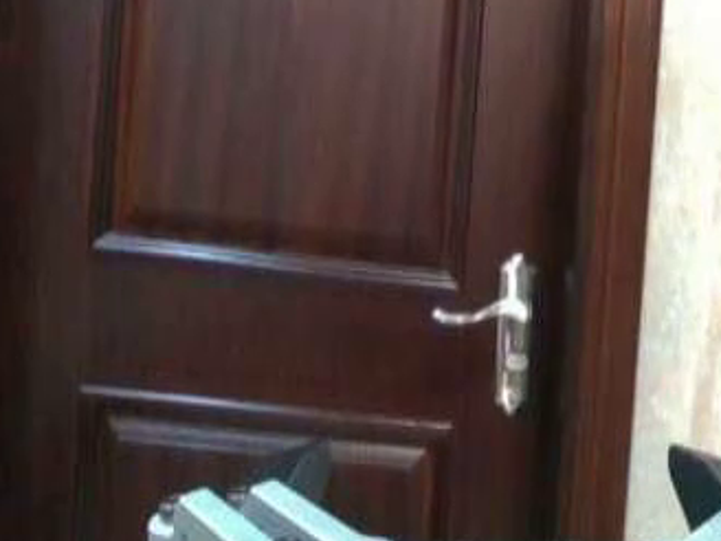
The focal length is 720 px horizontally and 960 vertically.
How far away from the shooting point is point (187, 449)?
87.3 cm

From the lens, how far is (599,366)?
728 mm

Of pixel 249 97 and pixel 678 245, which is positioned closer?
pixel 678 245

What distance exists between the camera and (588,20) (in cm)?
76.9

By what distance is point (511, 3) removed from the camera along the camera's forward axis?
32.83 inches

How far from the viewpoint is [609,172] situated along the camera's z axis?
0.725 meters

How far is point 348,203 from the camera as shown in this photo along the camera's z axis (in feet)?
2.805

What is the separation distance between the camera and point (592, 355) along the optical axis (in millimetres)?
730

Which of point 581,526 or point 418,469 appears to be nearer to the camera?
point 581,526

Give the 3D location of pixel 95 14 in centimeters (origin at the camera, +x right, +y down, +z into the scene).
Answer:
(-29.8, -22.2, 86.4)

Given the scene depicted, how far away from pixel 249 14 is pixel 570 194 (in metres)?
0.405

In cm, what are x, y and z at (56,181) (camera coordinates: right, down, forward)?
(-34.0, -7.8, 87.2)

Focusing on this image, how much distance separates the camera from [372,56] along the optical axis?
84.8 cm

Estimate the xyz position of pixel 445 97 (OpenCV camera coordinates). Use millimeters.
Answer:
(104, -155, 844)

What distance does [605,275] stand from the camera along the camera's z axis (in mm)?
727

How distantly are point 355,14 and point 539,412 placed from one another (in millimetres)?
415

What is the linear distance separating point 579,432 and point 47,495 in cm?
60.4

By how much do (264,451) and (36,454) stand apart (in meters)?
0.256

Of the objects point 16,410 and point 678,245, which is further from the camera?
point 16,410

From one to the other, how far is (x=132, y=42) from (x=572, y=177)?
51.9 cm

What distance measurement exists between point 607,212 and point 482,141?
0.579 ft
